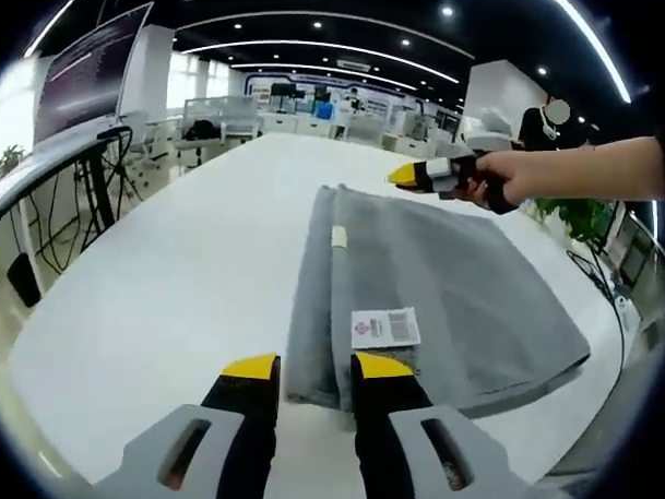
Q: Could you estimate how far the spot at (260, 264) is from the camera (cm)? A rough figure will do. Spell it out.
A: twenty centimetres
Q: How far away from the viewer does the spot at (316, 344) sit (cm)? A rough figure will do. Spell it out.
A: fifteen centimetres
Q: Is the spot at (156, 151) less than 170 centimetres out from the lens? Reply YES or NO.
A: NO
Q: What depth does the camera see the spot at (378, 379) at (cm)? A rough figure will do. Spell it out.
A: eight centimetres
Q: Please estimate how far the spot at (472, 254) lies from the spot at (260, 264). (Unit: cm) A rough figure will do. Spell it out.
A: twenty-eight centimetres
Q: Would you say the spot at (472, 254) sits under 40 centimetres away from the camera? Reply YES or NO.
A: YES
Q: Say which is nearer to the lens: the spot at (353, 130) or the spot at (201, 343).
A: the spot at (201, 343)
